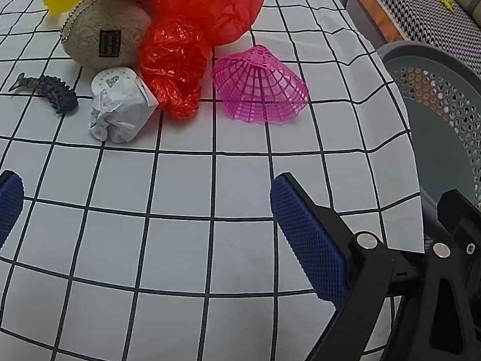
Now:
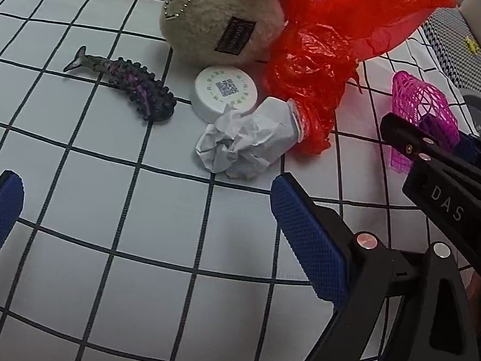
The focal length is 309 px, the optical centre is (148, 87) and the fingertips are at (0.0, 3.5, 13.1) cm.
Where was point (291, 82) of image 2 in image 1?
[152, 66]
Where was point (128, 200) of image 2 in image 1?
[45, 165]
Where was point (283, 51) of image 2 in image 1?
[144, 45]
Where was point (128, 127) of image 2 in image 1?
[49, 120]
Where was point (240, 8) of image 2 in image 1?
[105, 23]
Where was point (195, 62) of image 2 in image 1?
[93, 69]
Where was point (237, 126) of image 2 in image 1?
[101, 102]
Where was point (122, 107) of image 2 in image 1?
[46, 108]
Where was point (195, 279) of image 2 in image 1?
[87, 213]
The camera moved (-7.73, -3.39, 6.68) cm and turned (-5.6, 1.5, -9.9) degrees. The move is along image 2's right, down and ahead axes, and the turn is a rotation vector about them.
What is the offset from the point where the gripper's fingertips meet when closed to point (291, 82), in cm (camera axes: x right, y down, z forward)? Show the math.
In image 1: (152, 66)
Lens distortion: too large to triangulate
Depth ≈ 15.6 cm
Right of the camera ≈ 7.8 cm
Down from the camera ≈ -0.3 cm
Offset = (right, down, depth) − fingertips = (7.8, -0.3, 15.6) − (0.0, 3.5, 13.1) = (7.8, -3.8, 2.5) cm
Would the fingertips close on that exact spot? no
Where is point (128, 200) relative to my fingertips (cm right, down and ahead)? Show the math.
In image 1: (45, 165)
Lens distortion: too large to triangulate
Depth ≈ 14.6 cm
Right of the camera ≈ -1.0 cm
Down from the camera ≈ 5.6 cm
Offset = (right, down, depth) − fingertips = (-1.0, 5.6, 14.6) − (0.0, 3.5, 13.1) = (-1.0, 2.1, 1.5) cm
Would the fingertips close on that exact spot? no
